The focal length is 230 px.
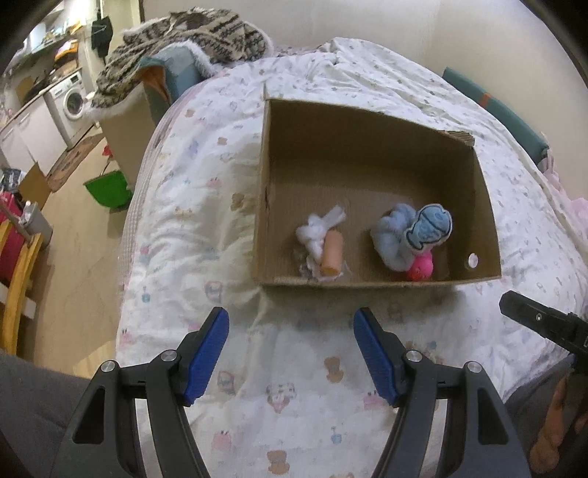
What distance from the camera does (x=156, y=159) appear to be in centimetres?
31.3

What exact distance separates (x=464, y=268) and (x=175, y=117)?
0.554 meters

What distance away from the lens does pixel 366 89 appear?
64.7cm

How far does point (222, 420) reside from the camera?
165 mm

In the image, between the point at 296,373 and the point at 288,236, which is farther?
the point at 288,236

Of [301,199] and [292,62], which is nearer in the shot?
[301,199]

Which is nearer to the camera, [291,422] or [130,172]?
[291,422]

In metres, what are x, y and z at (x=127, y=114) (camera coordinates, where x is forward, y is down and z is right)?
(0.481, -0.432, -0.521)

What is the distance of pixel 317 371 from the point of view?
20.2 cm

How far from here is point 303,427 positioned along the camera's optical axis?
0.542 feet

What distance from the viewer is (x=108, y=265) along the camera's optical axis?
0.767 metres

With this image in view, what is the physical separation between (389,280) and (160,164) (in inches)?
14.75

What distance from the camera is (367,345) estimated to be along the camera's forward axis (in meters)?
0.093

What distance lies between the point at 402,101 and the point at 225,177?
746 mm

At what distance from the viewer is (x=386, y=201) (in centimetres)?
29.1

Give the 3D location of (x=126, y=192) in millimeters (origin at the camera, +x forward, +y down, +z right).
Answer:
(843, -272, -779)

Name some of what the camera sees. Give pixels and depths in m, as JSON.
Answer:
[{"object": "nearby cardboard box", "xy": [370, 147], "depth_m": 0.262}]

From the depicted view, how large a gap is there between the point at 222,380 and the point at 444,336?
25.7cm
